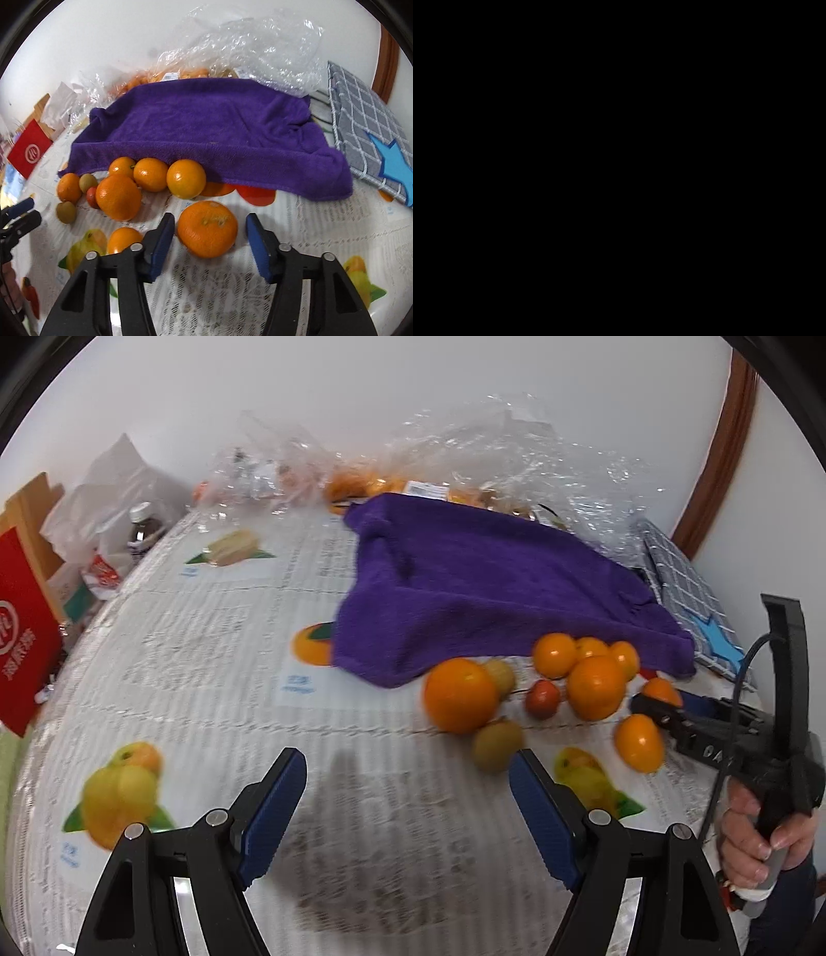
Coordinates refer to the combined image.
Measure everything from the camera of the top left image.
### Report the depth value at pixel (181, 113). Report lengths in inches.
9.5

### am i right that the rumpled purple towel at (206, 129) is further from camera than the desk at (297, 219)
yes

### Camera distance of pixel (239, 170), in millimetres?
139

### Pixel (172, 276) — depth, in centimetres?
10.0

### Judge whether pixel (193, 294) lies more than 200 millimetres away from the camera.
no

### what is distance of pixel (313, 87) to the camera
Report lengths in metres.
0.195

